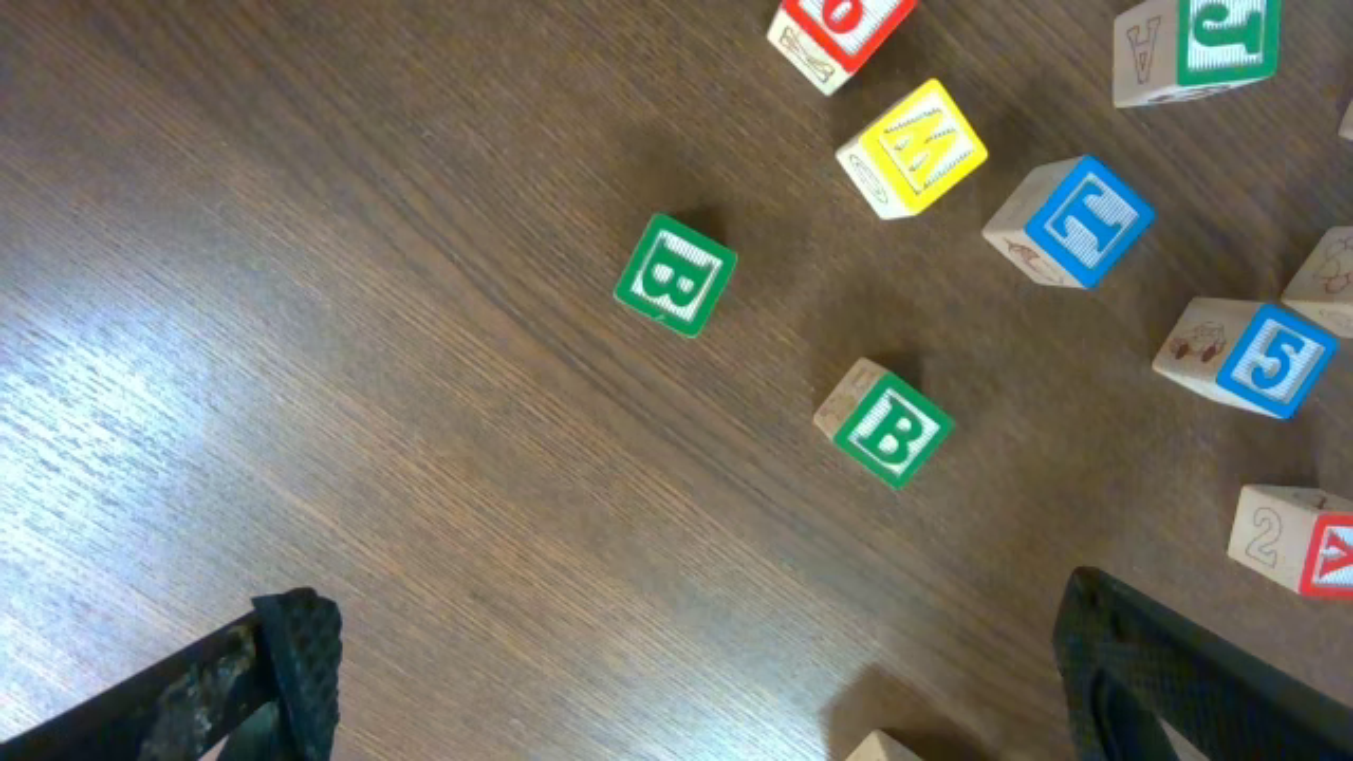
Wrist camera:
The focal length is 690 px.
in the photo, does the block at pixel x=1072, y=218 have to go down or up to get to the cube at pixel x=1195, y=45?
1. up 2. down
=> 1.
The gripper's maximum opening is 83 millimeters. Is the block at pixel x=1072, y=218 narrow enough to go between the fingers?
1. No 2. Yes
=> 2.
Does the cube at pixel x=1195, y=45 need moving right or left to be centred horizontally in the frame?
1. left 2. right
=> 1.
